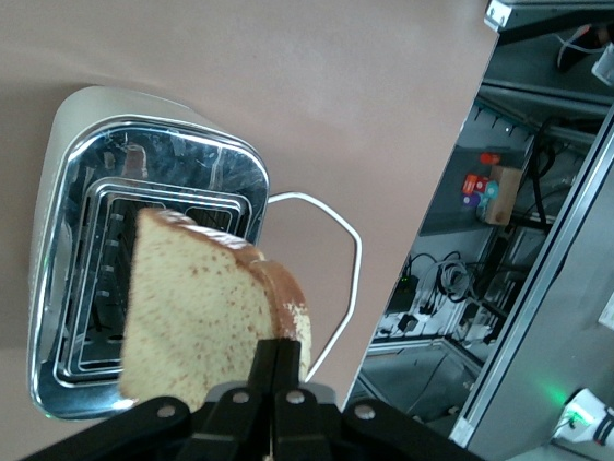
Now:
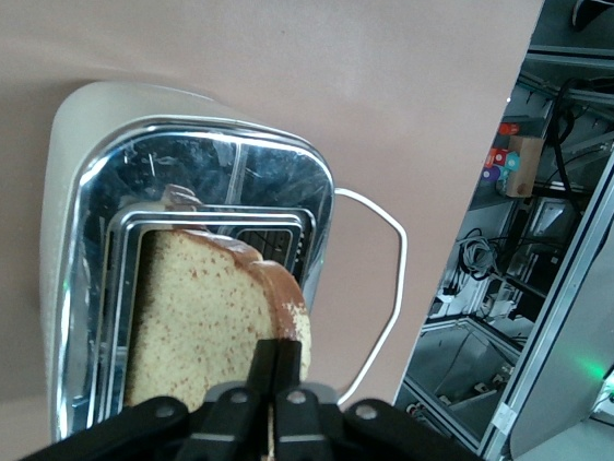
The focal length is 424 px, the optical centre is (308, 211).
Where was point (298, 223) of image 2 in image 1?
[238, 207]
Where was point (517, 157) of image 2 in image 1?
[496, 186]
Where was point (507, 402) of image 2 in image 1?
[466, 417]
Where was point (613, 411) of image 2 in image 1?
[572, 437]
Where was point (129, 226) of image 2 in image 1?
[102, 194]
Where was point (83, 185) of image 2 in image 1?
[71, 160]
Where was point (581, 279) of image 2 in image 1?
[539, 302]
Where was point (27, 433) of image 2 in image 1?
[7, 380]
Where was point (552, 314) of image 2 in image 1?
[511, 333]
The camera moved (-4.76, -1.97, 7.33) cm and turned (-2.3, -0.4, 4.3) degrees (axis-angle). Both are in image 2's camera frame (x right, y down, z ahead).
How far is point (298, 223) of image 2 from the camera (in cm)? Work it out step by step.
Same point in image 1: (238, 207)
Lens distortion: small
Without the rotation = (238, 207) rotated by (2.3, 0.4, -4.3) degrees = (240, 195)
Shift in x = 240 − 298 = -58 px
Pixels from centre = 240 − 308 = -68 px
Depth = (focal length × move right − pixels from centre × move ahead) / shift = (424 × (-4.76) − (-68) × 7.33) / (-58) = (-2018.24 − (-498.44)) / (-58) = -1519.8 / (-58) = 26.2 cm
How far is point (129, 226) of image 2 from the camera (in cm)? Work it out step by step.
Same point in image 1: (102, 194)
Lens distortion: small
Without the rotation = (102, 194) rotated by (2.3, 0.4, -4.3) degrees = (104, 192)
Shift in y = 192 − 226 = -34 px
Pixels from centre = 192 − 211 = -19 px
Depth = (focal length × move down − pixels from centre × move ahead) / shift = (424 × (-1.97) − (-19) × 7.33) / (-34) = (-835.28 − (-139.27)) / (-34) = -696.01 / (-34) = 20.5 cm
